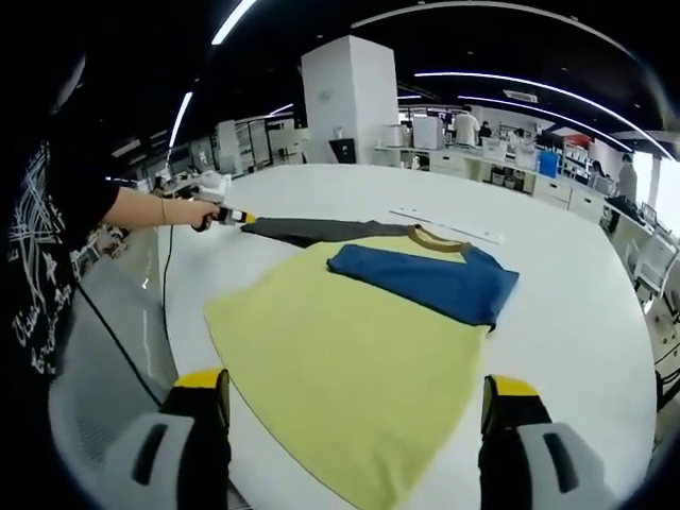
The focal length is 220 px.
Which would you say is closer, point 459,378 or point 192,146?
point 459,378

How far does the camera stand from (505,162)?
64.44 inches

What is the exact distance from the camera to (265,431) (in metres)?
0.167

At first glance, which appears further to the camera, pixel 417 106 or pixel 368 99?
pixel 417 106

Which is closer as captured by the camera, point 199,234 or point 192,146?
point 199,234

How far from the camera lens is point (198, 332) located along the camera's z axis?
281mm

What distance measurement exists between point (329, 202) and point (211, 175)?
15.29 inches

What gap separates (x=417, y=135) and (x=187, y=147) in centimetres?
553.6

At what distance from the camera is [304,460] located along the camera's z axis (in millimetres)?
144

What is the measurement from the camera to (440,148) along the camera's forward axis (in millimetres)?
2181

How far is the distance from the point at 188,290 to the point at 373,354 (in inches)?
15.33

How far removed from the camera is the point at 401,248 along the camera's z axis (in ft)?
1.371

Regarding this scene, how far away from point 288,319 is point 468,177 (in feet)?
8.118

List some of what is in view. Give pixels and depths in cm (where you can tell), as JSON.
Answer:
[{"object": "dark grey sleeve", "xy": [308, 226], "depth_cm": 53.5}, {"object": "yellow shirt", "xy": [340, 351], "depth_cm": 24.8}, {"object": "white table", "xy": [574, 319]}, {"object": "thin pale strip", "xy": [452, 225], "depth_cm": 49.5}, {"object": "black printed T-shirt", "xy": [48, 255]}, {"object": "white pillar", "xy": [351, 101], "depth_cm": 226.4}]

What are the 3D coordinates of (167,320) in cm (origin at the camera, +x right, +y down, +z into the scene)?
(-34.1, 8.9, 30.2)

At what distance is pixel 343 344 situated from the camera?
0.254 m

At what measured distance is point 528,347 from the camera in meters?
0.206

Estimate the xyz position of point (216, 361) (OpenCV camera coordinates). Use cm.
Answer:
(-17.8, 11.8, 23.8)
